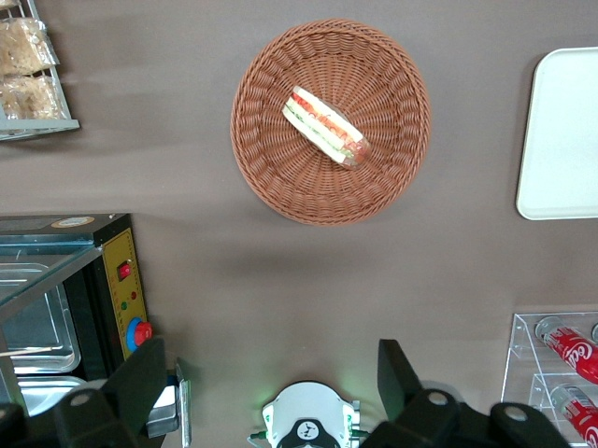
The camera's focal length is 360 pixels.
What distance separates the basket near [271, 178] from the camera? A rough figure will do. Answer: Roughly 23 inches.
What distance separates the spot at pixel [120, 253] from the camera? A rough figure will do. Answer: Roughly 23 inches.
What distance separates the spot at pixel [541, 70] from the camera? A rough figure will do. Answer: Roughly 22 inches.
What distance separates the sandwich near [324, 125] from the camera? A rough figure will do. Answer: Roughly 19 inches.
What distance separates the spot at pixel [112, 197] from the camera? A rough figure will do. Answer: Roughly 25 inches.
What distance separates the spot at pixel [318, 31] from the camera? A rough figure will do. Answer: Roughly 19 inches.
